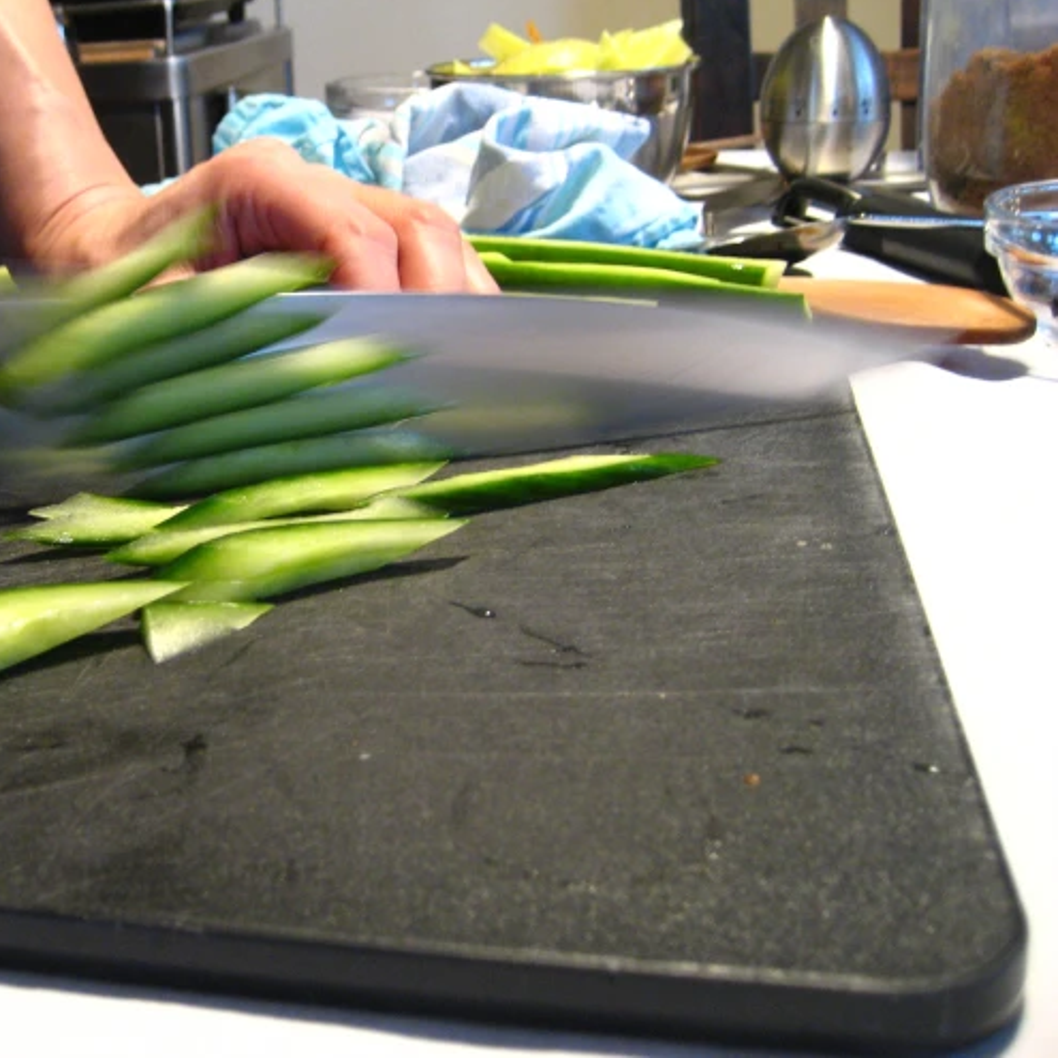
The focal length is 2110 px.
Seen from the camera, the julienned vegetable near (x=236, y=385) lies at a depth of 396 millimetres.
Comparing the point at (x=255, y=740) with the knife, the nearer to the camera is the point at (x=255, y=740).
The point at (x=967, y=823) sits 285 millimetres from the camera.
Along the camera's viewing axis, the point at (x=563, y=717) is 310 millimetres out.
The estimated depth of the point at (x=323, y=866) from the camera is 287 millimetres.
The Euclidean distance from the julienned vegetable near (x=236, y=385) to the knife near (x=449, y=370) measures 40 millimetres.
The point at (x=967, y=823) and the point at (x=563, y=717) are 58 millimetres apart.
